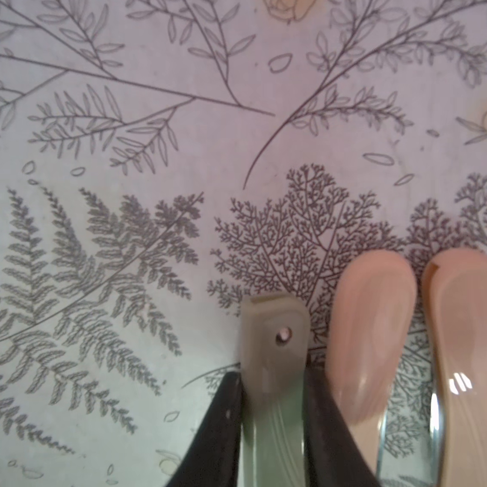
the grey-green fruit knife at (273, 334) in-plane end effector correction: 0.000 metres right; 0.026 metres up.
